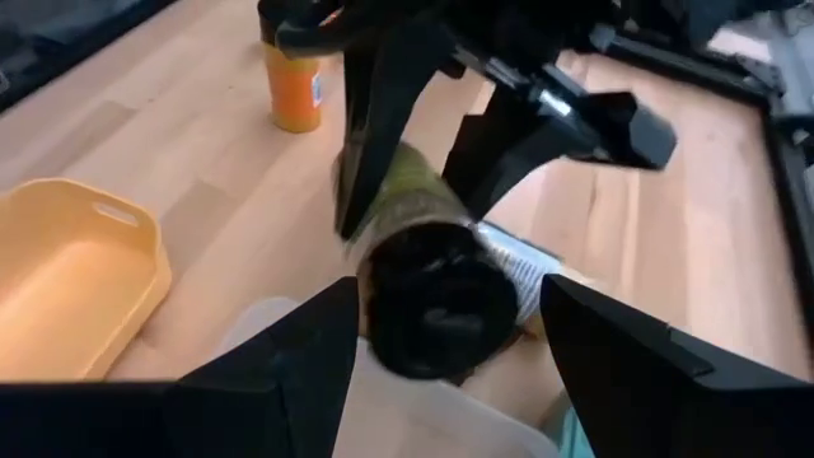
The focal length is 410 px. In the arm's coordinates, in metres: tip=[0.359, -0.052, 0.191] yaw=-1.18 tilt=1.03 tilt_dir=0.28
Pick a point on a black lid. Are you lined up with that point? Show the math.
Black lid: at (438, 305)
Spot straight below the gripper: (444, 299)
Error right in the picture ≈ -0.002 m
Error up in the picture ≈ -0.003 m
Picture right, in the arm's axes = (cos(yaw), sin(yaw)) = (cos(-1.18), sin(-1.18)) = (0.381, -0.925)
Picture up, in the arm's axes = (-sin(yaw), cos(yaw)) = (0.925, 0.381)
Move = error right × picture right + error up × picture up = -0.002 × (0.381, -0.925) + (-0.003) × (0.925, 0.381) = (-0.004, 0.001) m
Target = tip + move = (0.359, -0.052) + (-0.004, 0.001) = (0.355, -0.051) m
Distance to move = √((-0.004)² + 0.001²) = 0.004 m
Lined up (within 0.02 m)? 0.004 < 0.02, so yes
